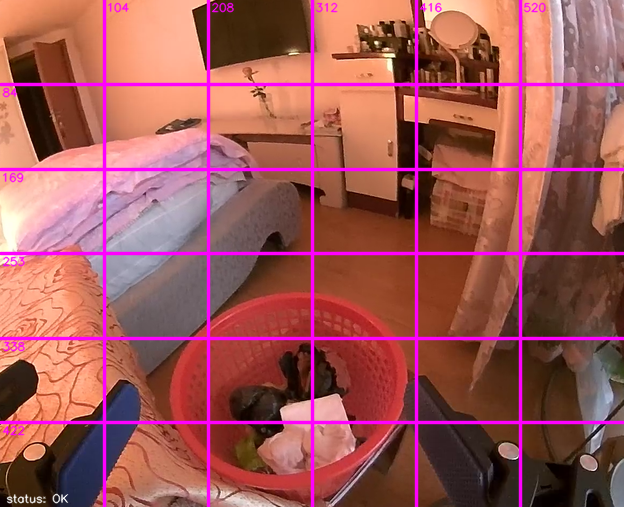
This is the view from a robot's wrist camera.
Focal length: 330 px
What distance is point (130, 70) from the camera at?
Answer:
2.62 m.
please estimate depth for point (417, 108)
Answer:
1.23 m.
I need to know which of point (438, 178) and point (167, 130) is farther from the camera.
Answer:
Point (167, 130).
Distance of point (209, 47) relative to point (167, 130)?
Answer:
0.75 m.
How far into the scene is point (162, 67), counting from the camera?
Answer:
2.39 m.
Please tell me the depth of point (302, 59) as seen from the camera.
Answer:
1.78 m.
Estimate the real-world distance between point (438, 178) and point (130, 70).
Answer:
3.06 m.
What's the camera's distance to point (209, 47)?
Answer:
1.96 m.
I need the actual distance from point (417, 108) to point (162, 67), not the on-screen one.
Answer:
2.34 m.
